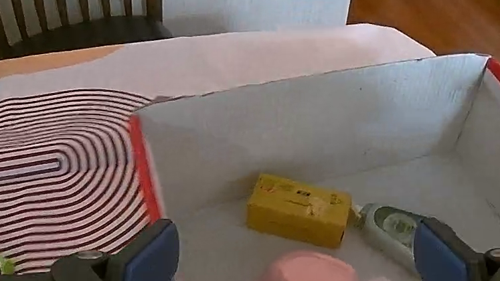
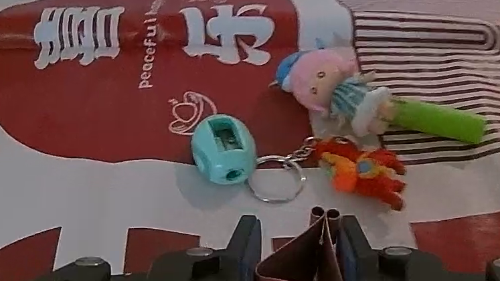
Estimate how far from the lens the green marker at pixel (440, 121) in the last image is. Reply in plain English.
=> The distance between the camera and the green marker at pixel (440, 121) in the last image comes out to 11.0 inches.
